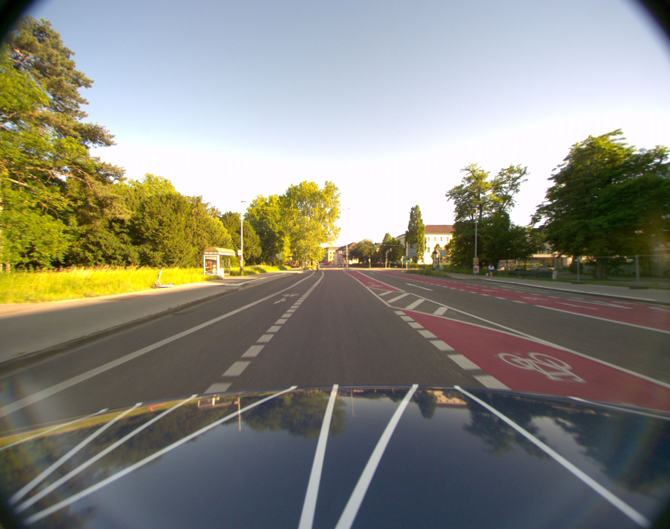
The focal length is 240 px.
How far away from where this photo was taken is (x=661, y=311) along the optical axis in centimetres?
879

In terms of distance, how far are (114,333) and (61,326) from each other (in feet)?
6.21

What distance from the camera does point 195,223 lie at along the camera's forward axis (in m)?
48.1

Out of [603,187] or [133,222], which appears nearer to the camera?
[603,187]

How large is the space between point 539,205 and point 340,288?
146ft

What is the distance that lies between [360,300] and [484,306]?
15.3ft

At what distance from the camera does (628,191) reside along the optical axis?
20.9 m

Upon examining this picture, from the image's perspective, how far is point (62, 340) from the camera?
515 cm

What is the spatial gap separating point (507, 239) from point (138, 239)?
198ft

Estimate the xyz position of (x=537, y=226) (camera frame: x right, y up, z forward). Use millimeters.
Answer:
(38253, 7691, 44718)

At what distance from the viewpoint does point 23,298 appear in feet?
29.5

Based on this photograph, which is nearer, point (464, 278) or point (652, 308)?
point (652, 308)

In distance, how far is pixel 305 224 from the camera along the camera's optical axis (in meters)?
65.3

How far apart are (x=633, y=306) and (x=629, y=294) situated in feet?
15.1

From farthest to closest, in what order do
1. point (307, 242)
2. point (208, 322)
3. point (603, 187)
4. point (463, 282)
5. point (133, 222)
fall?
point (307, 242) → point (133, 222) → point (603, 187) → point (463, 282) → point (208, 322)

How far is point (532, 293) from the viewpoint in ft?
45.6

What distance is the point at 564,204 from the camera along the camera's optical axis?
1004 inches

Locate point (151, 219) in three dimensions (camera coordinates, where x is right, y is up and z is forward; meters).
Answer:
(-32.69, 8.38, 41.70)

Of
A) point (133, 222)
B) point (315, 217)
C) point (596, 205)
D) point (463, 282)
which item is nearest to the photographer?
point (463, 282)

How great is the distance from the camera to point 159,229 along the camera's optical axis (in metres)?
42.9

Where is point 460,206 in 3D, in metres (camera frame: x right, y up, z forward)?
(21.60, 10.58, 40.94)

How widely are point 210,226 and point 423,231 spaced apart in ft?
205

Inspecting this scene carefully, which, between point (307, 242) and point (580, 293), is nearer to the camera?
point (580, 293)
